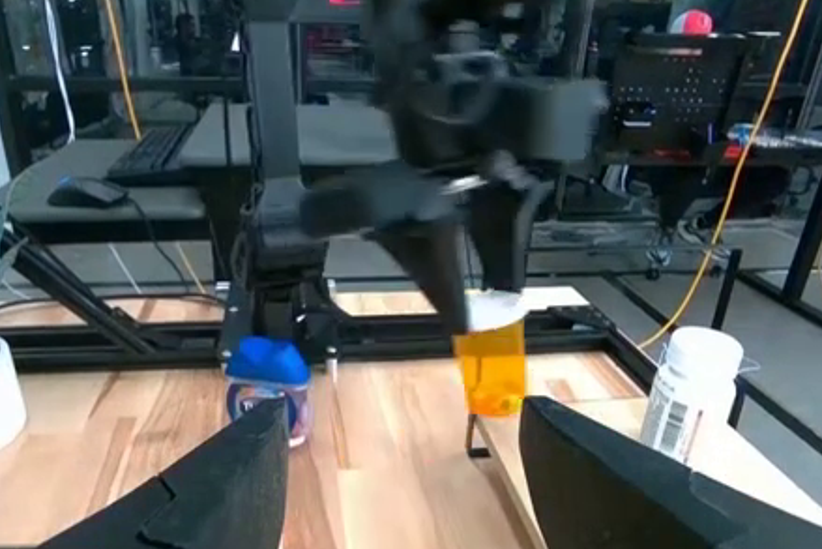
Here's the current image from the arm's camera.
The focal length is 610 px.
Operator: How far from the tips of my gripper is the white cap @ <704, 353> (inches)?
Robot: Looks like 14.4in.
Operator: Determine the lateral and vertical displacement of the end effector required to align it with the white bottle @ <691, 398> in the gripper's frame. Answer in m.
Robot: Shift 0.212m to the right and 0.136m down.
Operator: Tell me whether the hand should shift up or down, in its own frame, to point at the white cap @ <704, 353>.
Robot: It's down.
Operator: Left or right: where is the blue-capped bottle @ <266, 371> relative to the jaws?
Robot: Hmm, left.
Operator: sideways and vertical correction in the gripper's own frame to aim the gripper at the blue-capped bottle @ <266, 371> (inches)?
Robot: It's 3.3in to the left and 6.1in down.
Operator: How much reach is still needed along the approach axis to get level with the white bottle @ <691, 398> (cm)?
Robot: About 26.3cm, forward only.
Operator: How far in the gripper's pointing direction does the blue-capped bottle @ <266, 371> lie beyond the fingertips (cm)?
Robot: Estimated 34.2cm.
